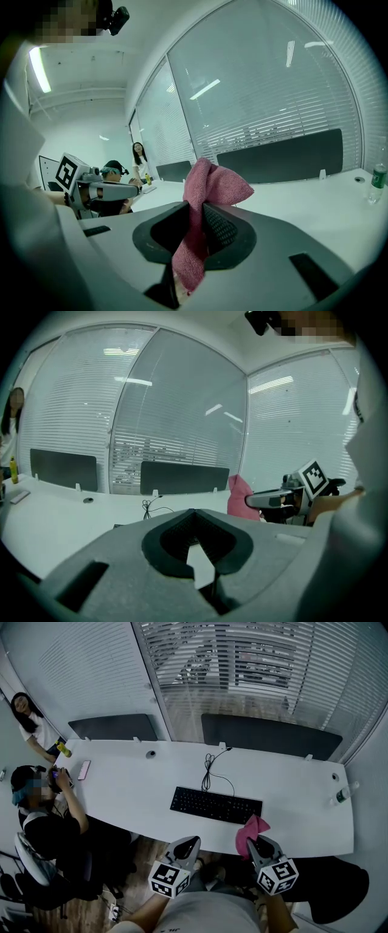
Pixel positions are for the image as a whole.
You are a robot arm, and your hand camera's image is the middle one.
Relative to the camera, the cloth at pixel (240, 496) sits at a depth of 196 mm.
Point (147, 415) lies at roughly 547 mm from the camera.
Looking through the camera, point (237, 458) is about 1017 mm away.
Along the optical axis, point (208, 454) is offset behind point (128, 473) by 273 mm.
